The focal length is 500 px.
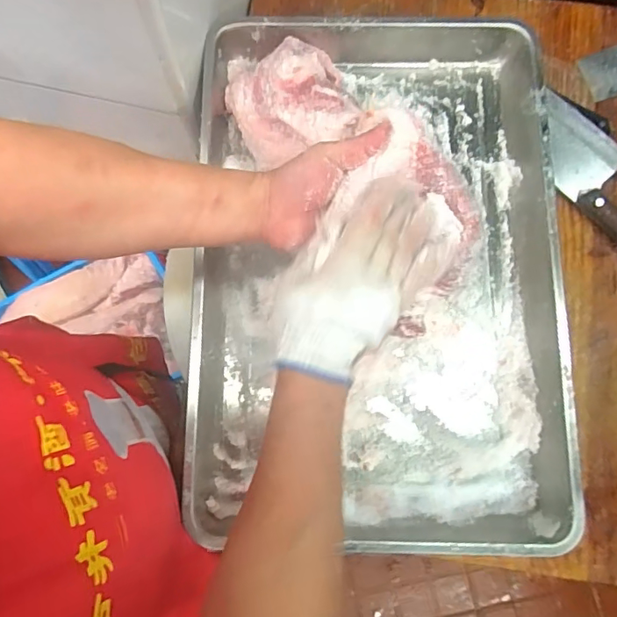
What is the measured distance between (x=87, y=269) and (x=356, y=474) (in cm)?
83.2

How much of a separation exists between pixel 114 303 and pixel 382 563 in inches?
39.34

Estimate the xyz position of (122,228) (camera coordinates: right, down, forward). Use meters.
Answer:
(-0.142, -0.061, 0.374)

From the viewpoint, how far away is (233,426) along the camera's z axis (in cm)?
54.8

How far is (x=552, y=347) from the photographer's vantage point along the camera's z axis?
1.815 ft

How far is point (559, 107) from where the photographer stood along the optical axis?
0.716m

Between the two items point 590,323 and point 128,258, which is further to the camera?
point 128,258

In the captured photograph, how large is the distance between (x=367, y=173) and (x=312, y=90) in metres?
0.193

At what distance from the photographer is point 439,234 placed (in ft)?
1.462

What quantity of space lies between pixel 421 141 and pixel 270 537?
0.332 meters

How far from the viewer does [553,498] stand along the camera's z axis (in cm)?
54.2

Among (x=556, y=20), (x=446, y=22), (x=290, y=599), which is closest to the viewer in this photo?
(x=290, y=599)

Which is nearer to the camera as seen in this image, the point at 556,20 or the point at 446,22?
the point at 446,22

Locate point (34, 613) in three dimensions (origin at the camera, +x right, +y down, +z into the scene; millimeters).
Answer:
(-129, 143, 229)

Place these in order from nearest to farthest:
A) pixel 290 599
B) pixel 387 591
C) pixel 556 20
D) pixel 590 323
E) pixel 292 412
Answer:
pixel 290 599 → pixel 292 412 → pixel 590 323 → pixel 556 20 → pixel 387 591

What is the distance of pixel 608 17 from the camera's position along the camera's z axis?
2.563 ft

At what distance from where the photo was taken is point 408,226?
42.2 cm

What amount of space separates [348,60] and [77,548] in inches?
23.66

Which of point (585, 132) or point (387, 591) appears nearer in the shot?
point (585, 132)

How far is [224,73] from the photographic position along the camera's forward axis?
607 millimetres

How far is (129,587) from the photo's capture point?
0.327 metres

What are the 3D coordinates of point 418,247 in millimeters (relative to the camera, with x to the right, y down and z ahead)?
(92, -51, 427)

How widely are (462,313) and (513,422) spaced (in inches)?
5.12
